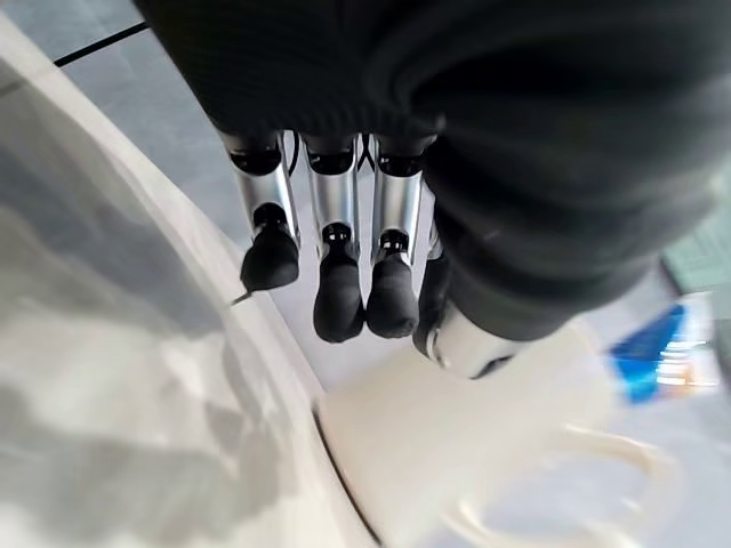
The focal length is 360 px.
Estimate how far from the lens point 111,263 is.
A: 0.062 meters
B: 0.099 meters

B: 0.099 meters

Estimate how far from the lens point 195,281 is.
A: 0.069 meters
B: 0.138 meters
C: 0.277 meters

B: 0.138 meters

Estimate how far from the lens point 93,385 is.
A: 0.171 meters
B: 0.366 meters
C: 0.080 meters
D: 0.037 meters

C: 0.080 meters

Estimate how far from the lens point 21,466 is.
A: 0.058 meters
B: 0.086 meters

A: 0.058 meters

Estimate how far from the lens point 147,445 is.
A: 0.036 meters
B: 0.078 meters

B: 0.078 meters

